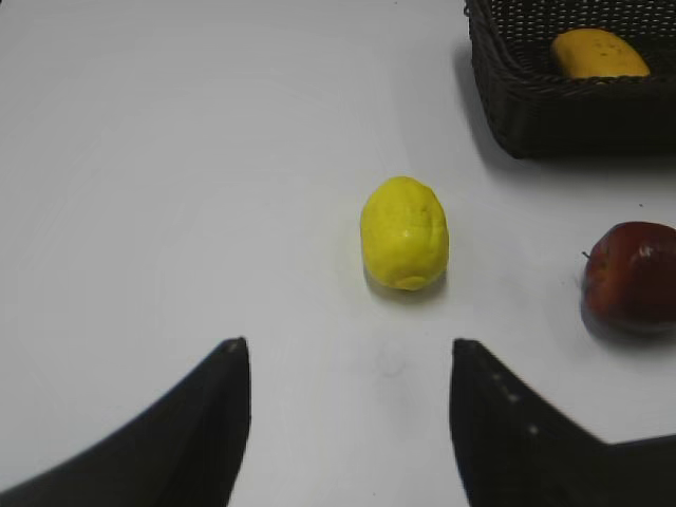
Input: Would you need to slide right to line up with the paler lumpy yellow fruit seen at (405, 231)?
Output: Yep
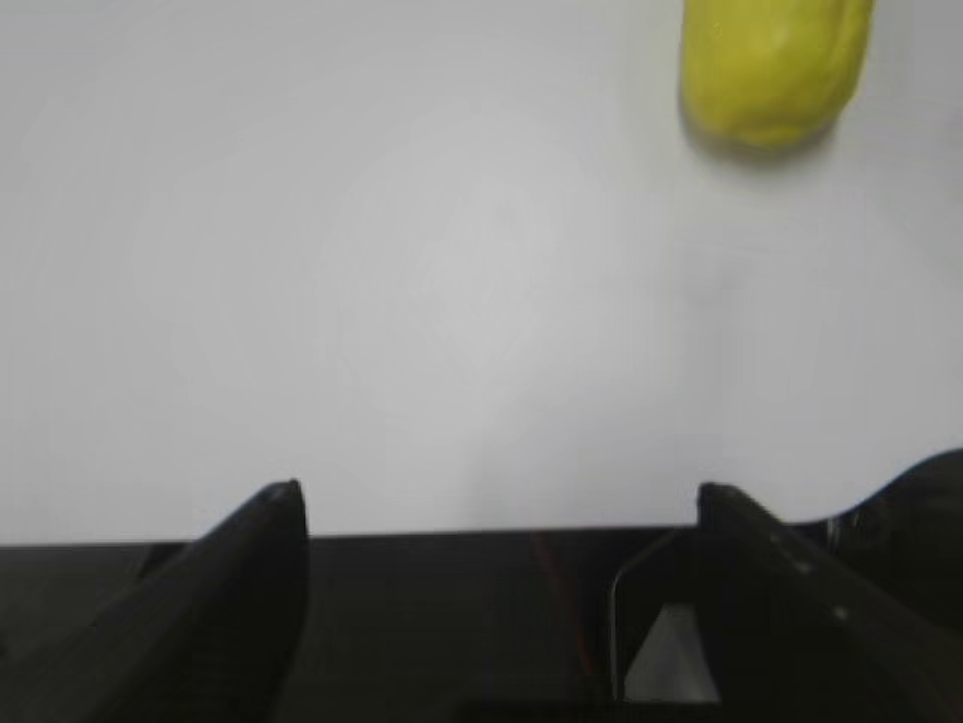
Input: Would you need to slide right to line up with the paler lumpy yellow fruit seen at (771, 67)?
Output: Yep
